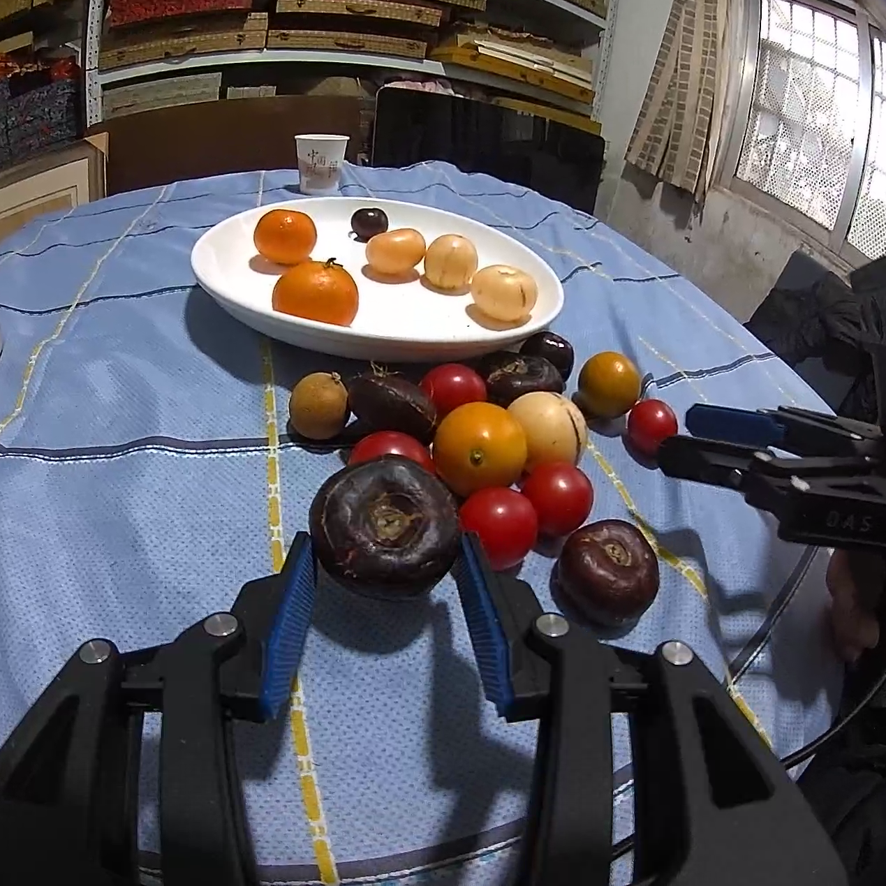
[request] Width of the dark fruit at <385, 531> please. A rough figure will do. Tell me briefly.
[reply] roughly 40mm
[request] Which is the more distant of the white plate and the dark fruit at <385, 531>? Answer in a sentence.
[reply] My answer is the white plate.
